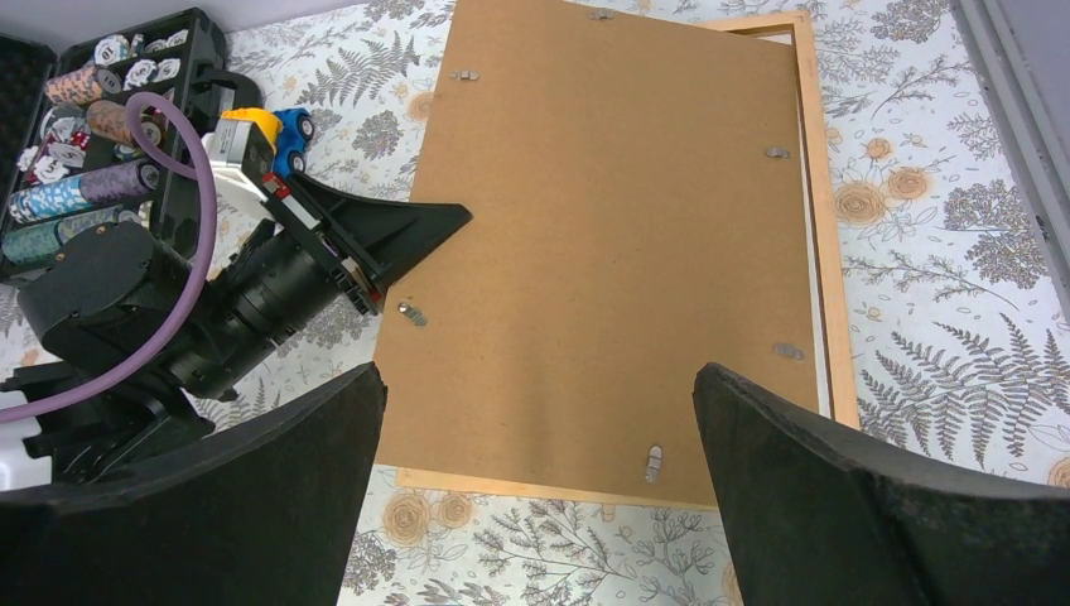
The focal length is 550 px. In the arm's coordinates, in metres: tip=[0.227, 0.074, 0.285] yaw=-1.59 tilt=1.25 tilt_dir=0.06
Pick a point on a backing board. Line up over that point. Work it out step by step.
Backing board: at (618, 277)
Going straight down, the gripper lands at: (618, 455)
Gap right in the image ≈ 0.007 m
Gap up in the image ≈ 0.119 m
Image right, in the arm's axes = (cos(yaw), sin(yaw)) = (cos(-1.59), sin(-1.59)) = (-0.019, -1.000)
Image up, in the arm's axes = (-sin(yaw), cos(yaw)) = (1.000, -0.019)
Move = gap right · image right + gap up · image up = 0.007 · (-0.019, -1.000) + 0.119 · (1.000, -0.019) = (0.119, -0.009) m
Target = tip + move = (0.227, 0.074) + (0.119, -0.009) = (0.346, 0.065) m
Length of the move = √(0.119² + (-0.009)²) = 0.119 m
Lined up before moving (within 0.02 m)? 0.119 ≥ 0.02, so no
